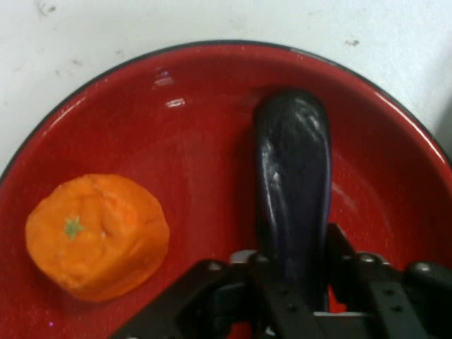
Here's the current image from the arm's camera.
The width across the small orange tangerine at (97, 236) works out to 0.063 metres.
